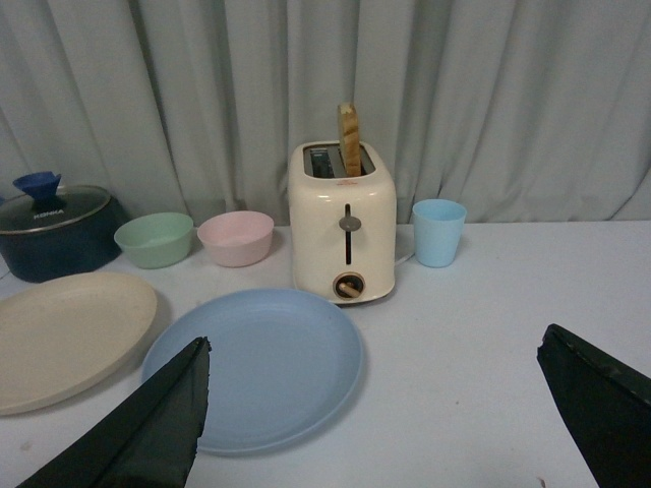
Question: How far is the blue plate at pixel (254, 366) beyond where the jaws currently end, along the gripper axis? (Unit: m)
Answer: 0.239

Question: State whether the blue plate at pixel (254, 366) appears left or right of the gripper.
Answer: left

